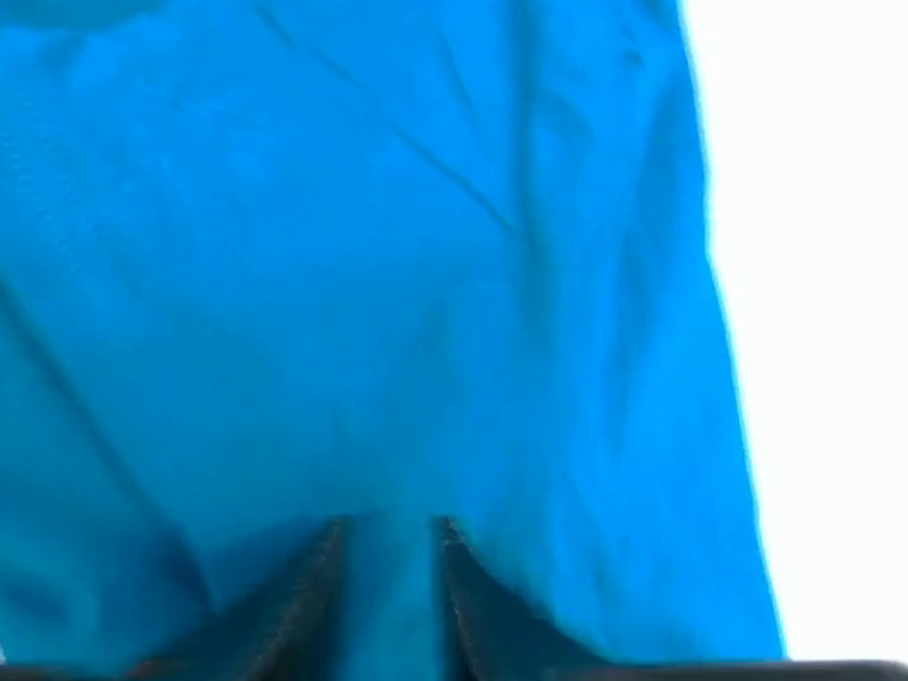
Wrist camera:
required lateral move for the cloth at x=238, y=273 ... left
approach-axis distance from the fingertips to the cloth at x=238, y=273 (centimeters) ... 4.7
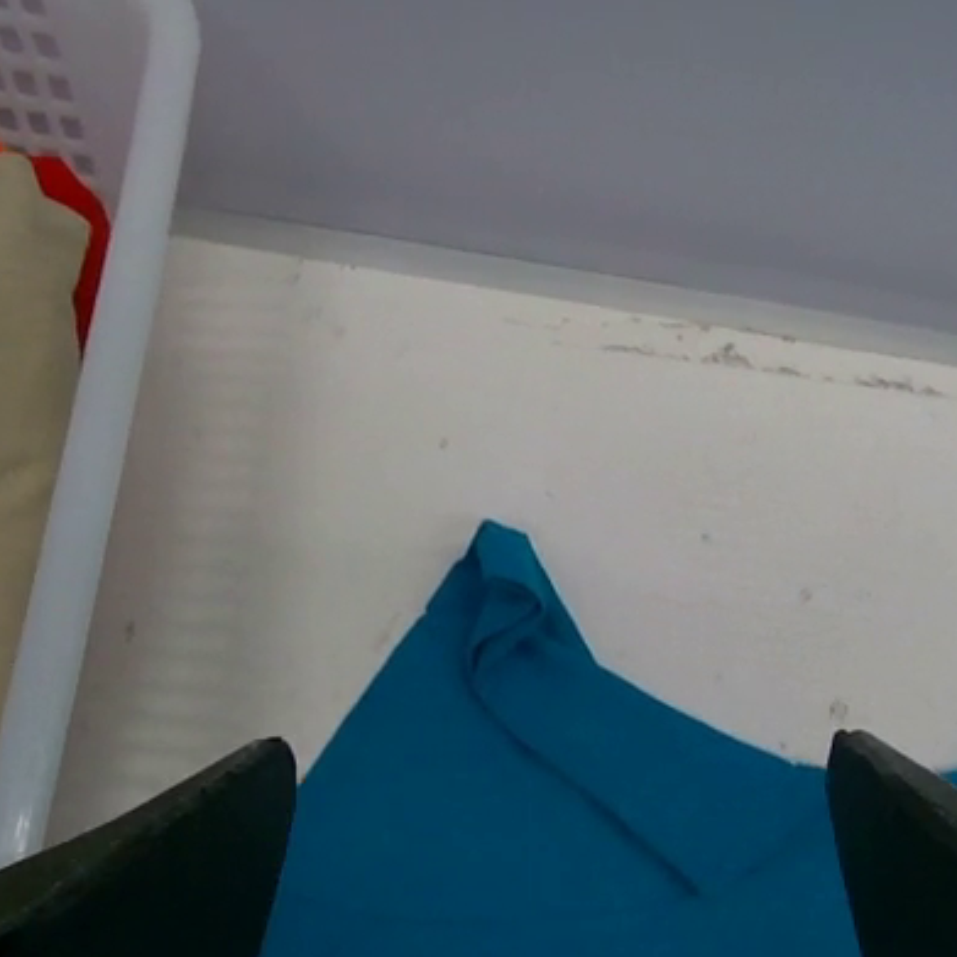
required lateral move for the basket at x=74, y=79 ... left
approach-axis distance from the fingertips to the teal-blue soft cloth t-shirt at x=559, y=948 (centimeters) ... 4.0
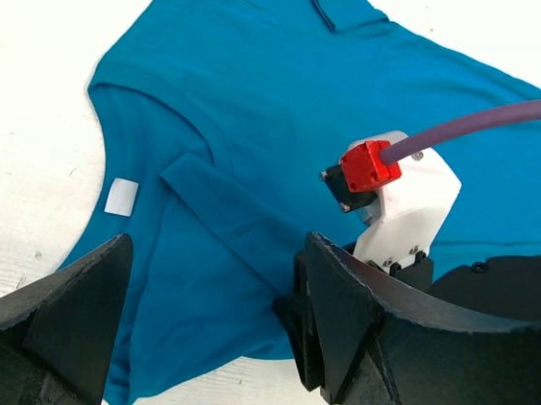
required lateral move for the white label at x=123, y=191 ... left
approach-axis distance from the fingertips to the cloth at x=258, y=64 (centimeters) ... 21.0
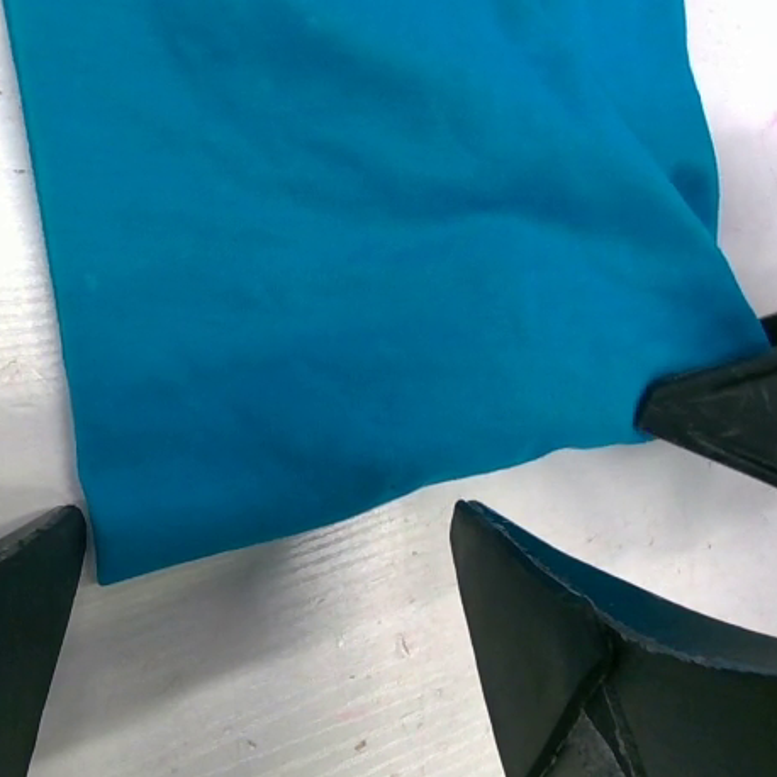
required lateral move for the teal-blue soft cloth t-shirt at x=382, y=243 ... right
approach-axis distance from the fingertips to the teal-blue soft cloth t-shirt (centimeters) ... 6.3
